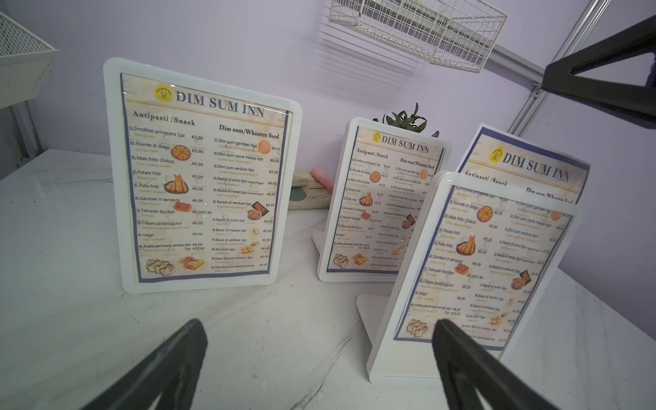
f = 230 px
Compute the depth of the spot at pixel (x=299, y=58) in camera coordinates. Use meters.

0.485 m, roughly.

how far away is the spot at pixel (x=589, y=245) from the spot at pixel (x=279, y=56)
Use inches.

My estimate is 34.4 in.

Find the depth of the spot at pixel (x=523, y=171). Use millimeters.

Approximately 203 mm.

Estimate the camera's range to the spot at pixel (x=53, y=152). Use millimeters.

The camera is 414 mm from the spot at pixel (x=53, y=152).

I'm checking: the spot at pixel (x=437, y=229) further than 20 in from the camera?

No.

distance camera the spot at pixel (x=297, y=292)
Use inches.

12.4 in.

